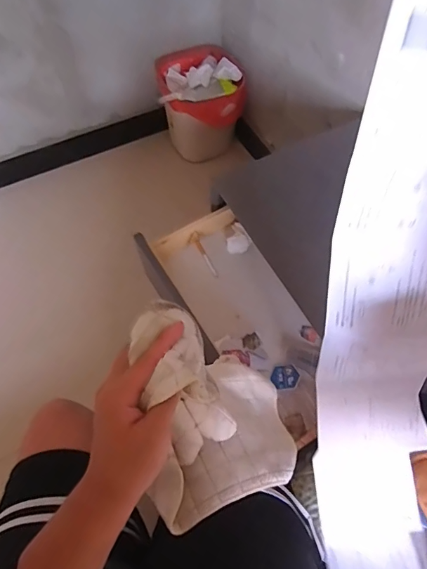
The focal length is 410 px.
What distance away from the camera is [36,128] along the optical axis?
126.8 centimetres

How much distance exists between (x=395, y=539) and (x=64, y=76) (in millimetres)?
1308

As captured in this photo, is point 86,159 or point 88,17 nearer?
point 88,17

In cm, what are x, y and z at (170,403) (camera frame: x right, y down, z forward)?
(-3.4, 9.5, 33.1)

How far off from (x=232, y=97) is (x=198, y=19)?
25.1 cm

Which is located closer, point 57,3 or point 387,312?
point 387,312

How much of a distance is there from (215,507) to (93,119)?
1232 millimetres

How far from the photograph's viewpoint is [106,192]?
4.745 ft

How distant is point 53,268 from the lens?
153.3 cm

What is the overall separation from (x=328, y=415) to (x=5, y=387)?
155.5 centimetres

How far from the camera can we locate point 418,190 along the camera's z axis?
22.7 centimetres

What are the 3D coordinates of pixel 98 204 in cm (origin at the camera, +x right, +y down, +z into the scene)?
(-40.9, -28.6, 146.8)

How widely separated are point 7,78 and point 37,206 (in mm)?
433

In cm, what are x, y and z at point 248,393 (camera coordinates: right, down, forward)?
(5.1, 15.7, 59.6)

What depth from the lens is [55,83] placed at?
1.191 m

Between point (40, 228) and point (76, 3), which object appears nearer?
point (76, 3)

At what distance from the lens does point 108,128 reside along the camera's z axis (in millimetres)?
1376

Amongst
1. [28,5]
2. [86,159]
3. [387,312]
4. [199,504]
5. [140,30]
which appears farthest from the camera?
[86,159]

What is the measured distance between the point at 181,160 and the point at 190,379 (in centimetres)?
116.0

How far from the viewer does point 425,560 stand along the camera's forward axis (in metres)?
0.507

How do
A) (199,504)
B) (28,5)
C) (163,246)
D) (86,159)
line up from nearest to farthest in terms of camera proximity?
(199,504), (163,246), (28,5), (86,159)

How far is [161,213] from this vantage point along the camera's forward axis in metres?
1.487

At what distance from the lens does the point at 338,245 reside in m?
0.271
